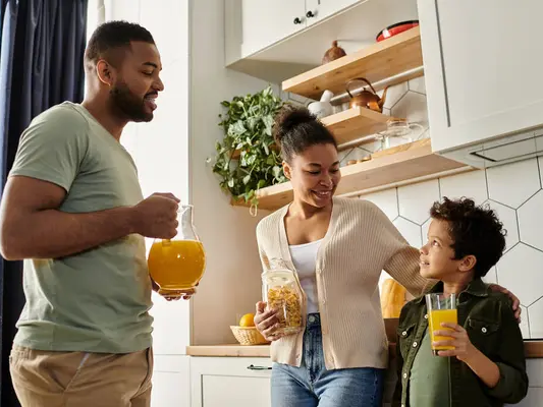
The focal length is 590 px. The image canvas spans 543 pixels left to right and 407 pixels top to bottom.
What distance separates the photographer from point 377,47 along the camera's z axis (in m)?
2.19

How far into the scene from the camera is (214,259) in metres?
2.48

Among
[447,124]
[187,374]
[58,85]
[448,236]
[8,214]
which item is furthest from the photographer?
[58,85]

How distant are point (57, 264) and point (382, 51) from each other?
147 cm

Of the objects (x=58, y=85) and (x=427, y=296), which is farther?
(x=58, y=85)

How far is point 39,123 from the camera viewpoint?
1190mm

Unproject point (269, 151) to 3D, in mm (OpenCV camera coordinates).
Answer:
(-8, -217, 2454)

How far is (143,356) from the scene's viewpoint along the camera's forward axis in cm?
125

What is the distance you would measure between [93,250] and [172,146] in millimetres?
1411

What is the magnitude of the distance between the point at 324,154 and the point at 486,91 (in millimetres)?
553

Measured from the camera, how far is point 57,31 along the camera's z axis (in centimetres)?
278

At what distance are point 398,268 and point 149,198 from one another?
2.40ft

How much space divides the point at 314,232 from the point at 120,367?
0.66 metres

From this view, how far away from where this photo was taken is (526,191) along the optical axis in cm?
203

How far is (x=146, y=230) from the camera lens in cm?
118

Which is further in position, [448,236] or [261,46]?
[261,46]

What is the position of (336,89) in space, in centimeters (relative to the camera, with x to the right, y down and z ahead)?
(28, -50, 259)

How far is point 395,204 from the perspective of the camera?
2.38 m

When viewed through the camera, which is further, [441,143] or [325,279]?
[441,143]

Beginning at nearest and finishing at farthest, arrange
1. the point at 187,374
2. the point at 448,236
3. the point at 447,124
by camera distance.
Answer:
the point at 448,236 → the point at 447,124 → the point at 187,374

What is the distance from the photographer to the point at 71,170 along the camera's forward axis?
1.18 m

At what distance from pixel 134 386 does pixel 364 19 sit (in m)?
1.67

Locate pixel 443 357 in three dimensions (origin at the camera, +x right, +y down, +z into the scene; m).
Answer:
(0.39, 0.35, 1.33)
